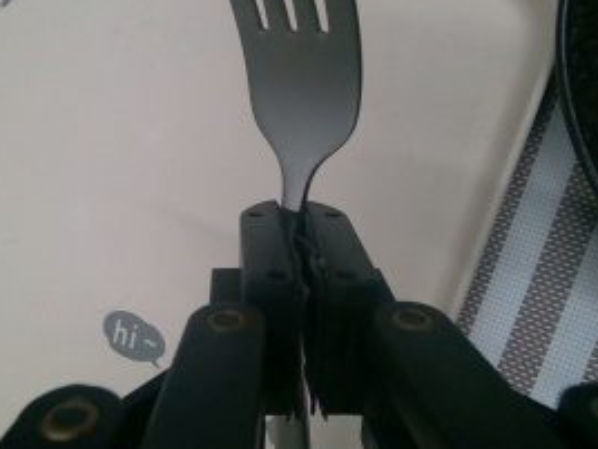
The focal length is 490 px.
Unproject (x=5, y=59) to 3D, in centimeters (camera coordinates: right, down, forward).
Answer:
(-15.2, -8.6, 23.4)

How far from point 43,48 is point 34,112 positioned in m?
0.033

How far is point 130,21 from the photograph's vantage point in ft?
0.705

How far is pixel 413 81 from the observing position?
180 millimetres

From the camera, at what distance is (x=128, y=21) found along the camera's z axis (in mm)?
215

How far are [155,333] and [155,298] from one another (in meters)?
0.015

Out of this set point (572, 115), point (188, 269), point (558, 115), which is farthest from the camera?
point (188, 269)

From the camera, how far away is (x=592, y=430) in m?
0.058

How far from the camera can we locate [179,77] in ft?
0.675

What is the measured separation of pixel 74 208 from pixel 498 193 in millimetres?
175

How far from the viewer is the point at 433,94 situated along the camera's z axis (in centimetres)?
17.8

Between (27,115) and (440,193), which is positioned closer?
(440,193)

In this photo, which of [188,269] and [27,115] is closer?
[188,269]

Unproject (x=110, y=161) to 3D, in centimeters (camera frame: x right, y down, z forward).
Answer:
(-8.6, -2.8, 21.2)

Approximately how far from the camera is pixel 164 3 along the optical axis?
21.1cm

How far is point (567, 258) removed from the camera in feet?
0.546

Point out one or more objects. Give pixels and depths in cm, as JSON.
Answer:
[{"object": "fork", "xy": [293, 68], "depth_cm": 9.0}]

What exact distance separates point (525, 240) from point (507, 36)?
0.070 m
